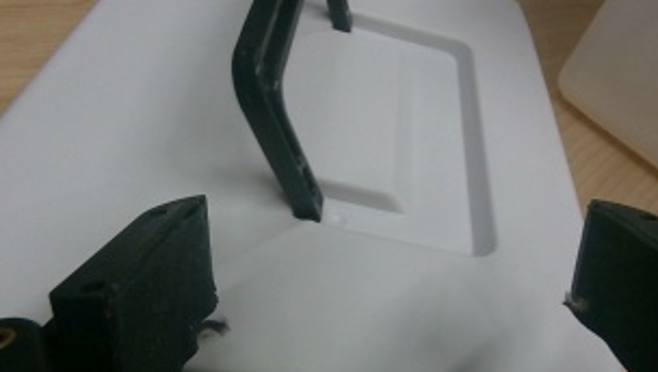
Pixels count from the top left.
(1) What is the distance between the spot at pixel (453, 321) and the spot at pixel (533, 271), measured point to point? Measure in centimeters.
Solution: Around 3.2 centimeters.
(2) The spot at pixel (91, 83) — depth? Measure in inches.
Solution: I'd say 5.6 inches.
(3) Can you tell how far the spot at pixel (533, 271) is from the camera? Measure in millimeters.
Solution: Looks like 127 millimeters.
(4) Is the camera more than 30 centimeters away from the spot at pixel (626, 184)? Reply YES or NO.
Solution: NO
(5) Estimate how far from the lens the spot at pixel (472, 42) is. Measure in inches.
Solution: I'd say 8.0 inches.
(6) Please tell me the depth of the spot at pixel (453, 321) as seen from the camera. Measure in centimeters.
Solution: Roughly 11.2 centimeters.
